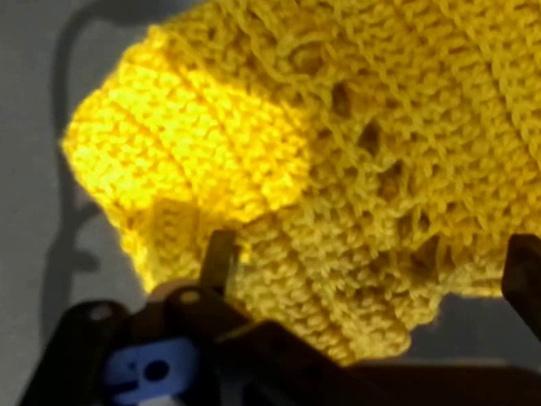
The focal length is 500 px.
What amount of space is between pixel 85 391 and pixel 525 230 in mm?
140

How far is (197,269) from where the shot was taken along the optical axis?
166 millimetres

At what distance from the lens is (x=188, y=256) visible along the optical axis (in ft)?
0.55

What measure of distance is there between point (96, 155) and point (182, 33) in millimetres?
51

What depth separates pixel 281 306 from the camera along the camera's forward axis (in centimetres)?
16.5

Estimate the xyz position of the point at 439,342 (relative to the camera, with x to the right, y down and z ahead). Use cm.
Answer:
(6.7, 5.6, 19.9)

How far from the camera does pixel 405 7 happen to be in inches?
6.48

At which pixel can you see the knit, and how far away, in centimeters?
[348,315], 16.6 centimeters

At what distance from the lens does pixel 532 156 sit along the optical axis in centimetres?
16.2

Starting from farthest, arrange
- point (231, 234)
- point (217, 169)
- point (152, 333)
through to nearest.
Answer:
point (217, 169) > point (231, 234) > point (152, 333)

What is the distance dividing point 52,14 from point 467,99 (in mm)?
164

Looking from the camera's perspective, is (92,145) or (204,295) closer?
(204,295)

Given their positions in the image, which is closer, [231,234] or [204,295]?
[204,295]

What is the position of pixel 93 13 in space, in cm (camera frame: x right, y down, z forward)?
(-7.1, -7.6, 20.2)

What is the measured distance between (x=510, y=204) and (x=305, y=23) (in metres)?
0.09

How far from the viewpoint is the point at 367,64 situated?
163 mm

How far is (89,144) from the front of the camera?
17.6 centimetres

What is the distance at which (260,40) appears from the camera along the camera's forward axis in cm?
16.3
